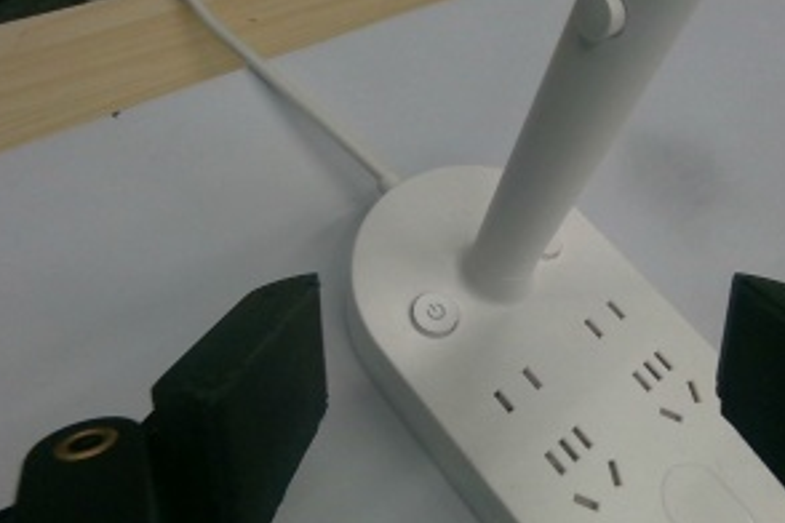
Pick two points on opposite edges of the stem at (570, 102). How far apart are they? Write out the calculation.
Real span ~ 2.1 cm
Opposite edges: (540, 84), (618, 131)
Span in the image = sqrt((618 - 540)**2 + (131 - 84)**2) = 91 px
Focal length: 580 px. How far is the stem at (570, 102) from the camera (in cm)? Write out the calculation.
Distance from the camera = focal length * real span / span in the image = 580 * 2.1 / 91 = 13.4 cm
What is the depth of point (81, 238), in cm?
21.2
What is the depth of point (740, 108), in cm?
33.7
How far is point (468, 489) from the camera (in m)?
0.18
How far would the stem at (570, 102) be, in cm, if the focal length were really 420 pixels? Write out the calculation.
Distance from the camera = focal length * real span / span in the image = 420 * 2.1 / 91 = 9.7 cm
